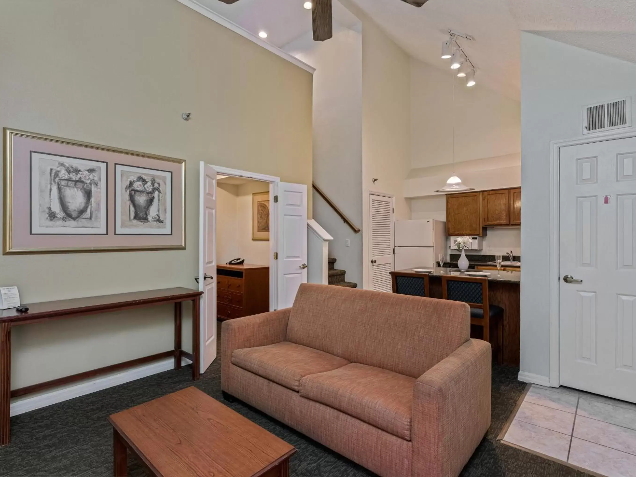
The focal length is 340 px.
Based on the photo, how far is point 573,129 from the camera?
112 inches

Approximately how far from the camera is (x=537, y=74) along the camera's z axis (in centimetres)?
303

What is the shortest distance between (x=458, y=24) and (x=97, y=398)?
524cm

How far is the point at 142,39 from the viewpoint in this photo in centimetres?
325

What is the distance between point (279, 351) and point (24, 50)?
301cm

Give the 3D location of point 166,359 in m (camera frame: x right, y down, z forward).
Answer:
(-1.55, 1.24, 3.49)

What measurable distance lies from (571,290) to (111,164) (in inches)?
166

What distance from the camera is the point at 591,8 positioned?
2.20 meters

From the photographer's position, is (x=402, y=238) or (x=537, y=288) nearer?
(x=537, y=288)

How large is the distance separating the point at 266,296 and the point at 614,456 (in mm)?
4320

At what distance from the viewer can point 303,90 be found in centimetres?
496

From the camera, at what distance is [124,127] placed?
3157 mm

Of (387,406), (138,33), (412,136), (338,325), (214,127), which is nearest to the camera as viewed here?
(387,406)

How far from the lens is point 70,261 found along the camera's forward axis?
285 cm

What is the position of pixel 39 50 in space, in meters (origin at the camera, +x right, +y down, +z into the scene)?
(-2.17, -1.46, 2.69)

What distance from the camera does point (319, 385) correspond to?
2.02m

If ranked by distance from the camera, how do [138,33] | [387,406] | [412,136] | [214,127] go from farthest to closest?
[412,136] > [214,127] > [138,33] > [387,406]

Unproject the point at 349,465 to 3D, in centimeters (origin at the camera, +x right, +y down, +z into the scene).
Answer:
(19, 132, 195)

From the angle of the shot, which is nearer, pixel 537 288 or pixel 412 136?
pixel 537 288

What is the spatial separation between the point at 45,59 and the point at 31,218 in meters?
1.26

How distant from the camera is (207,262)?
3.59 meters

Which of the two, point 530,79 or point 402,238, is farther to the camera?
point 402,238

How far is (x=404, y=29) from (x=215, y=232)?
14.5ft
